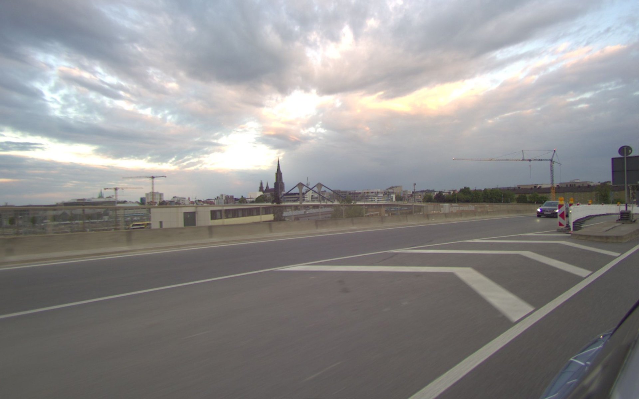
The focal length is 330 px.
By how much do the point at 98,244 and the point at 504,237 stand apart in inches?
542

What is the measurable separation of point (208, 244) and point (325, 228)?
19.4 ft

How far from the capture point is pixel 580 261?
7999mm

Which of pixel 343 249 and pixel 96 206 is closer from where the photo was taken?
pixel 343 249

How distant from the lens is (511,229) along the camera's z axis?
54.1 ft

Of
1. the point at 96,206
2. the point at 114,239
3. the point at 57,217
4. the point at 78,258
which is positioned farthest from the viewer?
the point at 96,206

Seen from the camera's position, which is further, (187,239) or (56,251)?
(187,239)

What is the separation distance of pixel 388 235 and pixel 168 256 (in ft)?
27.0

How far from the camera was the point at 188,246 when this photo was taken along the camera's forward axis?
33.0 feet

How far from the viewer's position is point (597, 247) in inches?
406

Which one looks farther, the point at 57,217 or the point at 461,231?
the point at 461,231

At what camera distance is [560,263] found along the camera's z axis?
7.76 m

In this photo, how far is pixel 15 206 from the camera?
387 inches

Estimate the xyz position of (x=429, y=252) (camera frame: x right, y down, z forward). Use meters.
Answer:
(3.14, 1.52, 9.12)

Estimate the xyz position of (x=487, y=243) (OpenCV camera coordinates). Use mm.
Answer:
(5856, 1550, 11230)

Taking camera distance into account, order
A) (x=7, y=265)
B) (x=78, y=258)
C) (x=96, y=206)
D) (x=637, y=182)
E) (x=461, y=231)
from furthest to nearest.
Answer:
1. (x=637, y=182)
2. (x=461, y=231)
3. (x=96, y=206)
4. (x=78, y=258)
5. (x=7, y=265)

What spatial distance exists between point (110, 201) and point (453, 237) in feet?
41.3

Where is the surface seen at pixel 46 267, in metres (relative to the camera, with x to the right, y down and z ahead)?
(-5.73, 1.47, 7.03)

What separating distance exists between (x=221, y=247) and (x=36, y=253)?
437 centimetres

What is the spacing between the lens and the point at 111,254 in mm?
8701

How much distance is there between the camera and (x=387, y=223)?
58.7ft

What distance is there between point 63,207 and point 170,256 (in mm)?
5085

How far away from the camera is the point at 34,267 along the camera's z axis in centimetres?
702
